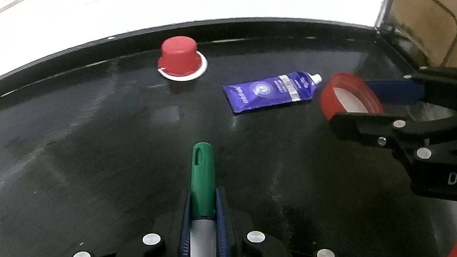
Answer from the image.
[request] To get to the red cup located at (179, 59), must the purple tube move right or left in the picture?
a) right b) left
[reply] b
[request] The red lid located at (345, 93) is the target. Which way does the red cup have to move in the image to reach it, right or left?
a) right b) left
[reply] a
[request] Is the measured width of the red cup above 40 mm?
a) No b) Yes
[reply] b
[request] How does the red lid compare with the purple tube in distance from the camera? Pick farther or closer.
a) farther b) closer
[reply] b
